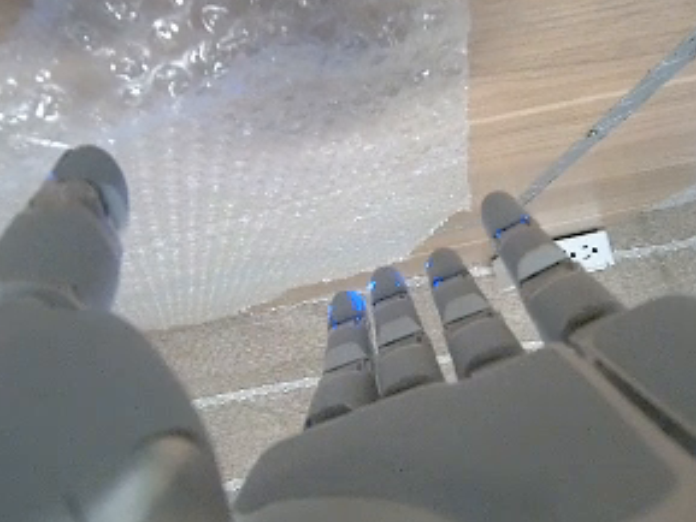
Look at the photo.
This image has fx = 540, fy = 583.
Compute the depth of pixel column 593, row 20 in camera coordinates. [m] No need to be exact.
Maybe 0.19 meters.
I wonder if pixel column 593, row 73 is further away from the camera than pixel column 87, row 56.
Yes
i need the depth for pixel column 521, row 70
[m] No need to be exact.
I'd estimate 0.22 meters.
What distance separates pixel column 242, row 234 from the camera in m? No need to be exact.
Approximately 0.36 meters.
